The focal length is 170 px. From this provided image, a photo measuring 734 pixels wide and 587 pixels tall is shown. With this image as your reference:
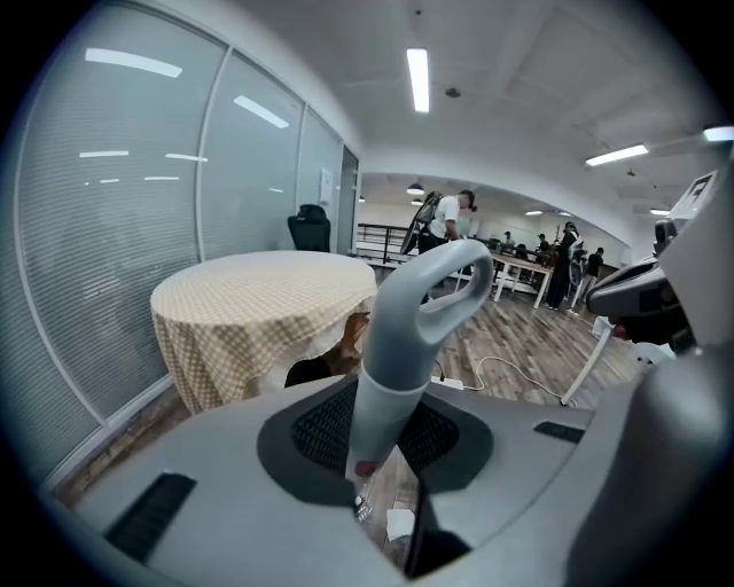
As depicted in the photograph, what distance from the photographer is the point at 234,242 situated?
1.127 m

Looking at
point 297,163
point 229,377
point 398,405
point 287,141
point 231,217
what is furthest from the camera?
point 297,163

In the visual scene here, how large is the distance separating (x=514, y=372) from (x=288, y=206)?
8.675ft

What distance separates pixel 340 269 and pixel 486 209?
4.911 metres

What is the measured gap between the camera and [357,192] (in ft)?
10.978

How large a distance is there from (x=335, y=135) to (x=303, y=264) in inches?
97.22

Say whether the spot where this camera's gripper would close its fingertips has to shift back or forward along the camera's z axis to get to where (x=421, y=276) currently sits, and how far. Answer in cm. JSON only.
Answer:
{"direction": "back", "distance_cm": 5.0}

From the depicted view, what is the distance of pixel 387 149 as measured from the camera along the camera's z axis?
9.755ft

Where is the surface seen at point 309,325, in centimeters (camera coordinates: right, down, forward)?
(-14.5, 8.3, 40.7)

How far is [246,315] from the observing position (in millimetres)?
351

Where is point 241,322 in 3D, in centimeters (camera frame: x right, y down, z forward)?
(-27.8, 7.0, 32.8)

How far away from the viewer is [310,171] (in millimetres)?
1774

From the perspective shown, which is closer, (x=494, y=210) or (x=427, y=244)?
(x=427, y=244)

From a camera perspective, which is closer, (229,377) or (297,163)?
(229,377)

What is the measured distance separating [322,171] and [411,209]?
3148 mm

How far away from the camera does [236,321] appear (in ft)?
1.070

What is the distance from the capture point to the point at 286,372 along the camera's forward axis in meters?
0.431

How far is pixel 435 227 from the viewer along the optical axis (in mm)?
1750

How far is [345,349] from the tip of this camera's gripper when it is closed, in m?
1.175

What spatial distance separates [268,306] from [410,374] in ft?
1.422

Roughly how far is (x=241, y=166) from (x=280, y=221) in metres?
0.652

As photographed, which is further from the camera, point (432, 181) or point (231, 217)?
point (432, 181)

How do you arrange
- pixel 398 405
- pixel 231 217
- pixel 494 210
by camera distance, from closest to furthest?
pixel 398 405 → pixel 231 217 → pixel 494 210

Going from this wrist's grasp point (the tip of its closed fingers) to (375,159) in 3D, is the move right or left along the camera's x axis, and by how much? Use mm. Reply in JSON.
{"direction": "right", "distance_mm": 138}

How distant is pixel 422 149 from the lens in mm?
2814

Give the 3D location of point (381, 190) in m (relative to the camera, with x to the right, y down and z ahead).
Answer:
(0.353, -2.779, 4.408)

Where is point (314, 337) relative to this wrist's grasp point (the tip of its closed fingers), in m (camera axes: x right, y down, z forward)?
(-0.144, 0.065, 0.310)
